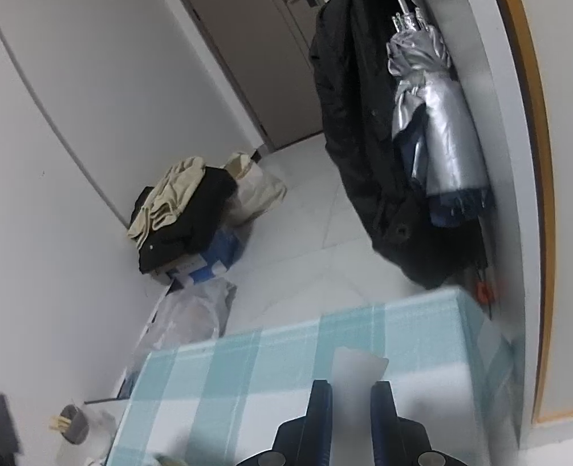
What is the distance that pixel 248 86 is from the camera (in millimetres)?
2371

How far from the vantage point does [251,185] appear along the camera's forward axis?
1650 mm

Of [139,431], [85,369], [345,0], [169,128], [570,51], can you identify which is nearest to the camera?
[570,51]

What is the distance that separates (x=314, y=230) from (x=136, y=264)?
75.9 centimetres

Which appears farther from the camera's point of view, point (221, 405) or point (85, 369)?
point (85, 369)

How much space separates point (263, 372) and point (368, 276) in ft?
2.387

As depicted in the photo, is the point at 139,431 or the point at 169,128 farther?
the point at 169,128

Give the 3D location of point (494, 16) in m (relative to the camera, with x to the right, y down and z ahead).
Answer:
(0.096, -0.118, 0.133)

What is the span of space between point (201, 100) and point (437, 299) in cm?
222.1

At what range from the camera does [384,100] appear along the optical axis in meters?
0.340

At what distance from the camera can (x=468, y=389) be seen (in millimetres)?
210

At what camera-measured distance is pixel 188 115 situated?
2014 millimetres

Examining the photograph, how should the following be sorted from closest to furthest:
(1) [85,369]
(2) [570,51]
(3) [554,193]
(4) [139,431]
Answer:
1. (2) [570,51]
2. (3) [554,193]
3. (4) [139,431]
4. (1) [85,369]

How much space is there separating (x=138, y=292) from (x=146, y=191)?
0.456m

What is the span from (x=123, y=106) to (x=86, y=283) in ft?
2.922

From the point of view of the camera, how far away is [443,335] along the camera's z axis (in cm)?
25.8

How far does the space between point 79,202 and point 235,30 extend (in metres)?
1.600

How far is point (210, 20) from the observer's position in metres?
2.112

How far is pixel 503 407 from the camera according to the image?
413mm

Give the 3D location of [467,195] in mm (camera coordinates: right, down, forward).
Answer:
(164, -40, 295)

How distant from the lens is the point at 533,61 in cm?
13.9

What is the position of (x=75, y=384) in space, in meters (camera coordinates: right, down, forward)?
(-0.755, 0.460, 0.976)

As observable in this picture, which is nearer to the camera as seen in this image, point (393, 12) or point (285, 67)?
point (393, 12)
